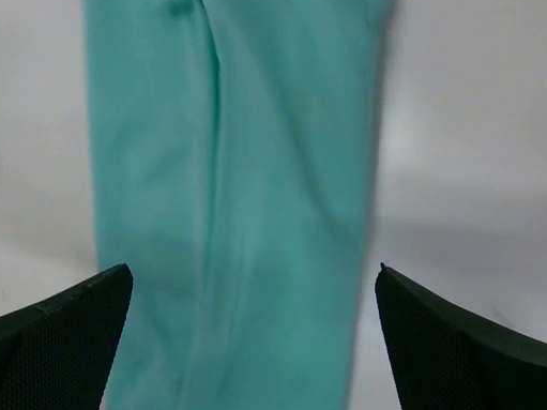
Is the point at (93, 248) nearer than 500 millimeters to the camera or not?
Yes.
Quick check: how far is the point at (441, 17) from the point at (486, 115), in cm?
5.5
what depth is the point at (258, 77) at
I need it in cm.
25.4
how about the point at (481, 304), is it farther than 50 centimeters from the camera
No.
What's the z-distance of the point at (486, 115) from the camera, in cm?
21.6
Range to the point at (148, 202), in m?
0.310
